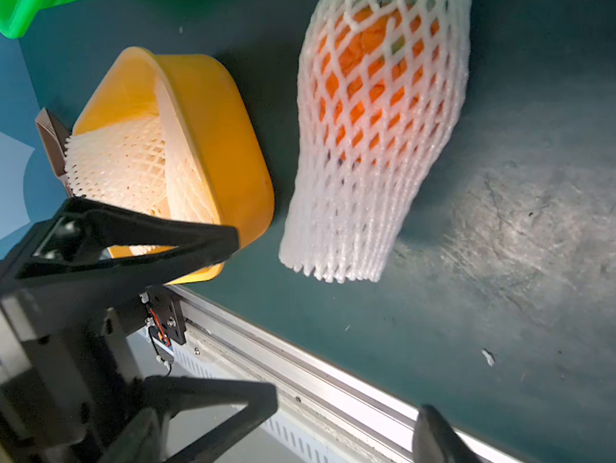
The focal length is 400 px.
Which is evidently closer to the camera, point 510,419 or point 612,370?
point 612,370

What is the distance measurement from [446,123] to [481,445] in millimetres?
192

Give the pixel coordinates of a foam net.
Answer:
[370, 195]

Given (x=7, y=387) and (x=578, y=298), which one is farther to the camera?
(x=578, y=298)

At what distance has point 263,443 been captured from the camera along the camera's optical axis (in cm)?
47.2

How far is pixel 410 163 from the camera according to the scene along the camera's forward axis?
6.95 inches

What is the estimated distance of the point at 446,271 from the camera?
9.41 inches

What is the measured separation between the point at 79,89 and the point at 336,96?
0.494 m

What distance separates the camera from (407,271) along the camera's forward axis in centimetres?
25.7

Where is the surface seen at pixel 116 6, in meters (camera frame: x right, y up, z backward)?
(-0.196, 0.214, -0.385)

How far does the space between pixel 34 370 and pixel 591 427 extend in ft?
0.830

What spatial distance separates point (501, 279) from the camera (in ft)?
0.720

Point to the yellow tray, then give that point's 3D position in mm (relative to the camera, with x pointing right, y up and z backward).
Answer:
[230,138], at (-56, 62, -279)

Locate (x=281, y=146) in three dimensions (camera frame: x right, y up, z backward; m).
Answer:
(-0.021, 0.059, -0.293)

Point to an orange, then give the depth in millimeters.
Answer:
[373,44], 156 millimeters

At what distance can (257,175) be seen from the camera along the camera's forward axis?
11.62 inches

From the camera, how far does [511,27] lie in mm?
176

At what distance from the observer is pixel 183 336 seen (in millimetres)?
532

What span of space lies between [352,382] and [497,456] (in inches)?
4.20

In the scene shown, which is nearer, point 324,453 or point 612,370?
point 612,370
